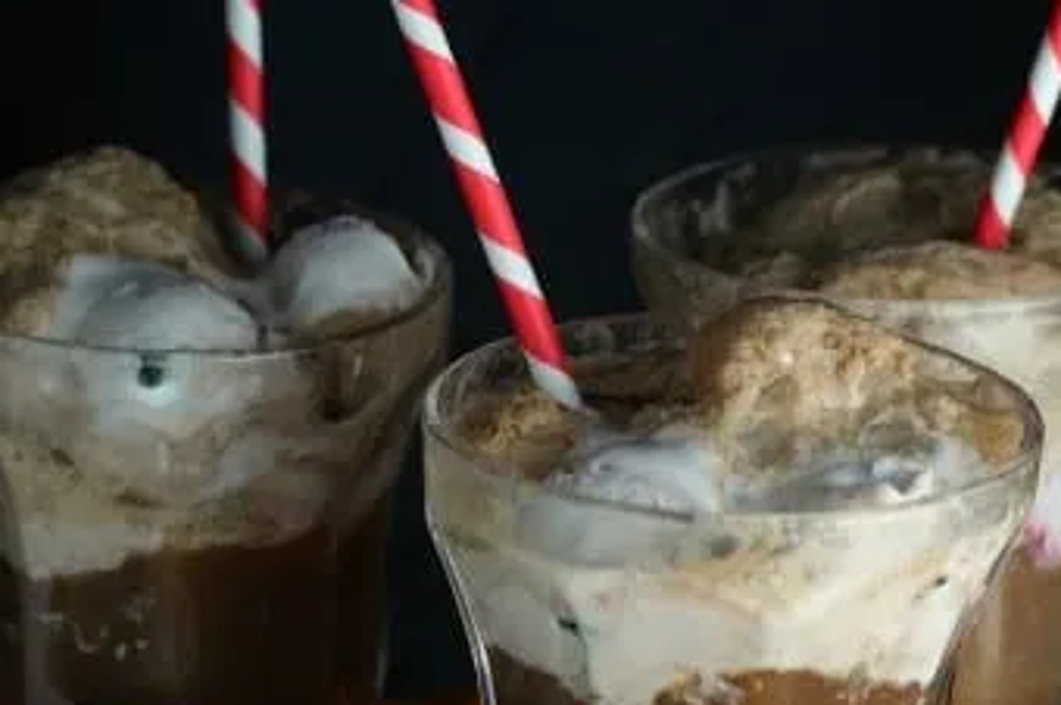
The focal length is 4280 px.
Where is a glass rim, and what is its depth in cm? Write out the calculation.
Position in the image: (728, 513)
Opposite edges: (422, 413), (1040, 457)
Size in pixels = sqrt((1040 - 422)^2 + (457 - 413)^2) = 620 px
Real size: about 9.3 cm
Depth = focal length * real size / size in pixels = 4280 * 9.3 / 620 = 64.2 cm
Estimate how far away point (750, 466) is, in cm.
62.8
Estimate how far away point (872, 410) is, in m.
0.635
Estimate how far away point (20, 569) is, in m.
0.729
